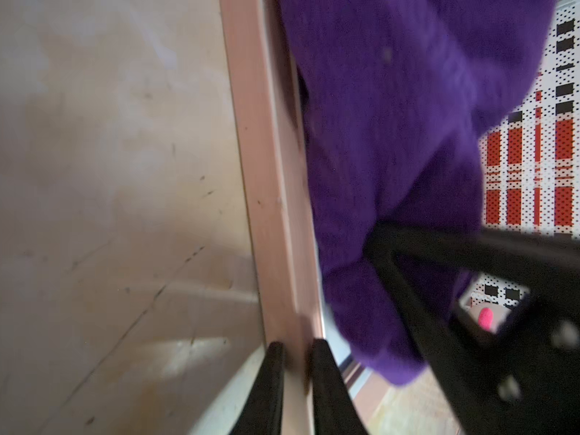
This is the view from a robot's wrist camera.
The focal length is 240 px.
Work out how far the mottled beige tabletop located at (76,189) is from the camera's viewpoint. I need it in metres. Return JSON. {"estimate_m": 0.061}
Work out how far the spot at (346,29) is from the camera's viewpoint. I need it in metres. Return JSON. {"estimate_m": 0.067}
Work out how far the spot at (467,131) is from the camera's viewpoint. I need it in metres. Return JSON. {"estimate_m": 0.078}
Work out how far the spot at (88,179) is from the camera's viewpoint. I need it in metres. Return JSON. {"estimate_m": 0.062}
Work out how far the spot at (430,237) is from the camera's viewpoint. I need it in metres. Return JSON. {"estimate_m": 0.088}
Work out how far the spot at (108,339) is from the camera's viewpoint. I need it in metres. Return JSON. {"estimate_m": 0.066}
